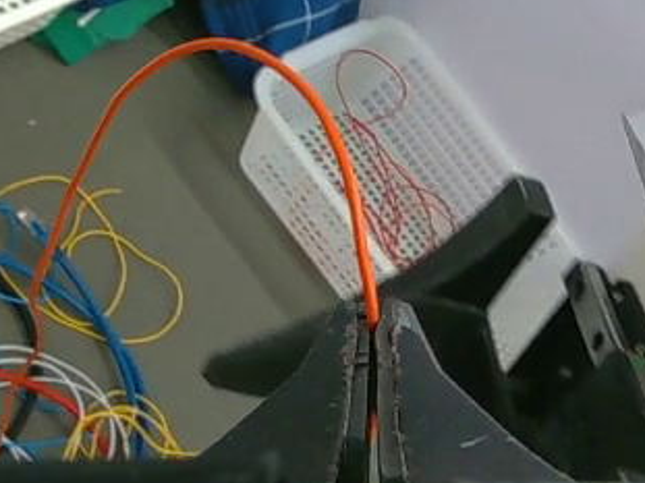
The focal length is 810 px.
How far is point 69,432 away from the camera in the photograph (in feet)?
1.803

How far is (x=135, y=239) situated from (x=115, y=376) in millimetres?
116

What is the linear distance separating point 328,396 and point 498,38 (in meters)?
0.751

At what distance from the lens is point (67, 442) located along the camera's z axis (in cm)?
54.3

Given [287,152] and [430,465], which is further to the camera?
[287,152]

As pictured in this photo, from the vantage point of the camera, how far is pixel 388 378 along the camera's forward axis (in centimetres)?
10.6

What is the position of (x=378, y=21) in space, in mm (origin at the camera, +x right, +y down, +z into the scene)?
(56, -220, 804)

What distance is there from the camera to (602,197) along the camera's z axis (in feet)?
2.649

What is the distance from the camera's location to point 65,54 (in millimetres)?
675

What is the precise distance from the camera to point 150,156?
0.692 meters

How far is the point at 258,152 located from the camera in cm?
71.0

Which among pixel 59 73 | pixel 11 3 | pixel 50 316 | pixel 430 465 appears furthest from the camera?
pixel 59 73

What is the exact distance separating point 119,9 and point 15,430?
13.63 inches

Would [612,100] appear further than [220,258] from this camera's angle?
Yes

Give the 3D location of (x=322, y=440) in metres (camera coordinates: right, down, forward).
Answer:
(0.000, 0.021, 0.086)

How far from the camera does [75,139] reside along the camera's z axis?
0.657m

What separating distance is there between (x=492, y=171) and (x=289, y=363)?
0.618m

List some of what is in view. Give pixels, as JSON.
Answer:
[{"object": "orange cable", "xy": [351, 185]}]
